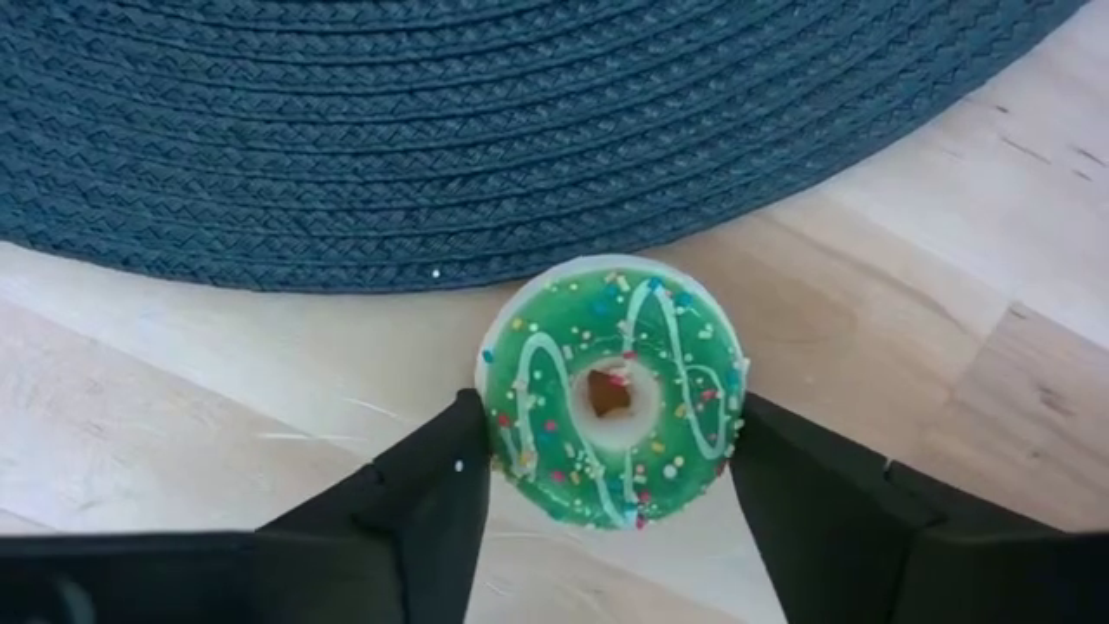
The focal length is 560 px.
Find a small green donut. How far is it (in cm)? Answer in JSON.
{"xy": [614, 363], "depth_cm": 9.4}
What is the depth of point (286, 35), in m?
0.09
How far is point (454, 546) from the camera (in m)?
0.08
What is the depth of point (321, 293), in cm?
10.1
